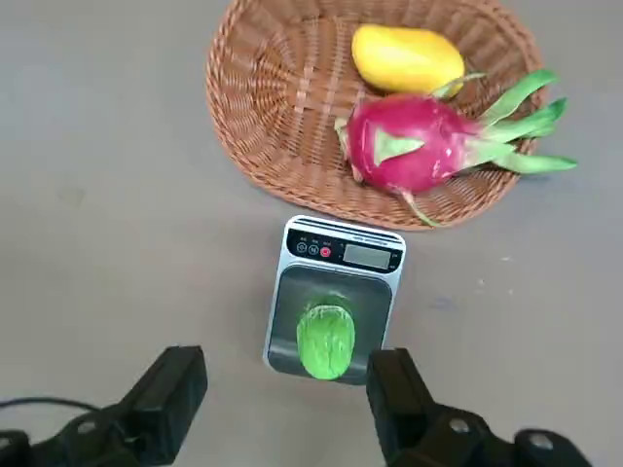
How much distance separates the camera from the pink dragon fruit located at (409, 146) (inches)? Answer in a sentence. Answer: The distance between the lens and the pink dragon fruit located at (409, 146) is 12.7 inches.
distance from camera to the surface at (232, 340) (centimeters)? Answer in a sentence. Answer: The surface at (232, 340) has a depth from the camera of 50.3 centimeters.
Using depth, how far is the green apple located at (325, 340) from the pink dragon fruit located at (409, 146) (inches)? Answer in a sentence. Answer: The segment joining the green apple located at (325, 340) and the pink dragon fruit located at (409, 146) has a length of 8.3 inches.
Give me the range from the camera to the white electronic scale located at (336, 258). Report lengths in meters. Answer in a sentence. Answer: The white electronic scale located at (336, 258) appears at a camera distance of 0.458 meters.
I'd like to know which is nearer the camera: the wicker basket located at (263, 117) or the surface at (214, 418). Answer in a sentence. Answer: Depth-wise, of the wicker basket located at (263, 117) and the surface at (214, 418), the nearer is the wicker basket located at (263, 117).
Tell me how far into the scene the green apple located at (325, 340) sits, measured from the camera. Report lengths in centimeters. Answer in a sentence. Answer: The green apple located at (325, 340) is at a depth of 39.3 centimeters.
